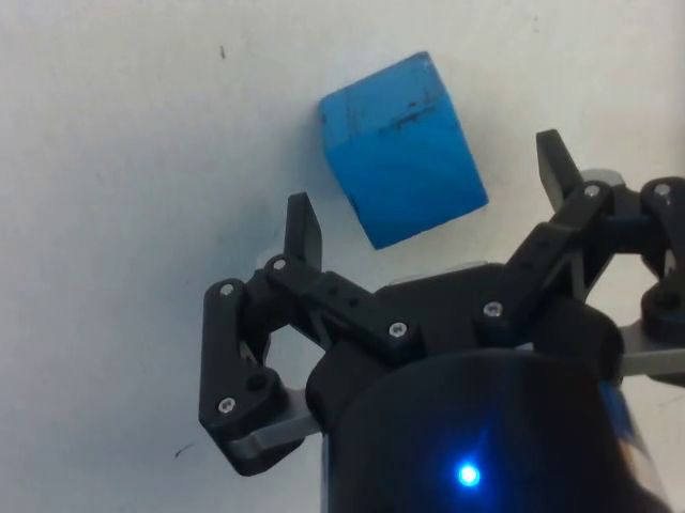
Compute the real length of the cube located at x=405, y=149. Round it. It's about 0.07 metres long.
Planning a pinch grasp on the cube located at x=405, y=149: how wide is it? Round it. roughly 0.05 metres
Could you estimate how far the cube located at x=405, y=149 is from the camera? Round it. About 0.23 metres.
